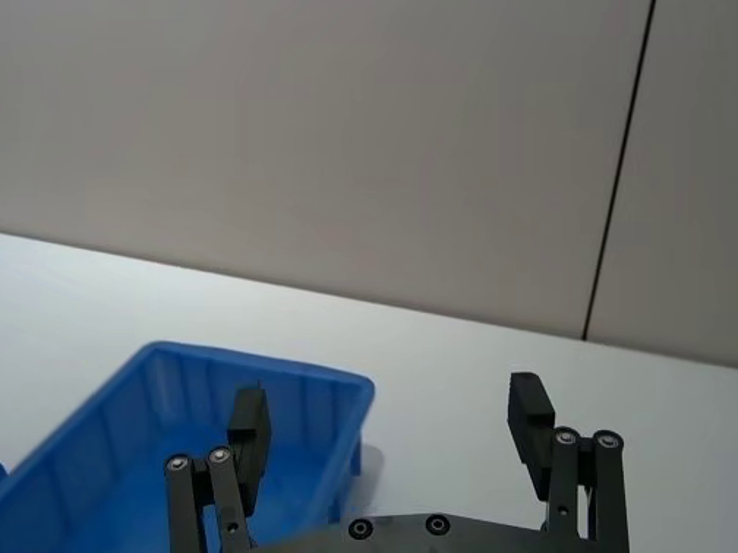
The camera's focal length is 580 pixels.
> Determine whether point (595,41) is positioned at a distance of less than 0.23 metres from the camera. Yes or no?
no
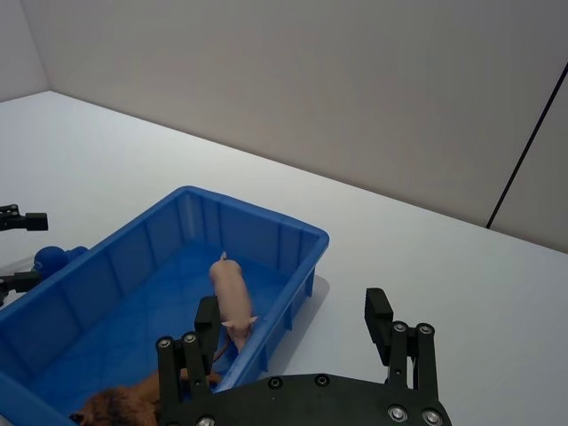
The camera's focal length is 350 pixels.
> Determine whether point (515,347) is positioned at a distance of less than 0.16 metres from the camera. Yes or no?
no
